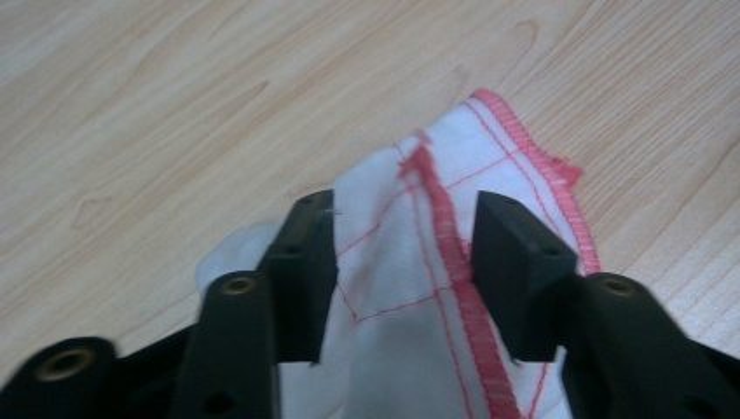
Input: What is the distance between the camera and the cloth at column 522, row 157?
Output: 14.6cm
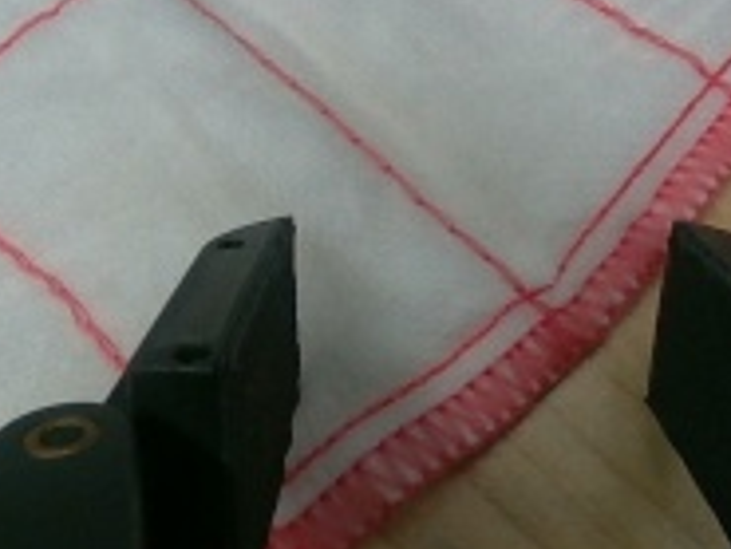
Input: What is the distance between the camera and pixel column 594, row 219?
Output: 12.2cm
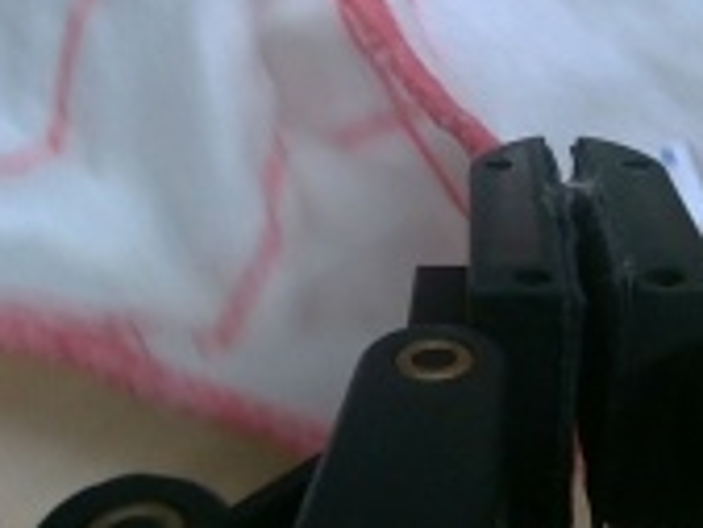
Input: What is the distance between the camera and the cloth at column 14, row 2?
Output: 15.5cm
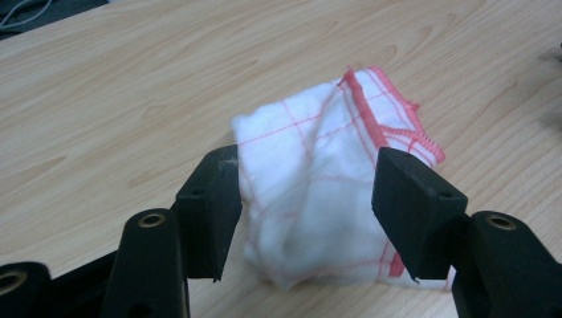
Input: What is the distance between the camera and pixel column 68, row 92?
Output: 26.0cm
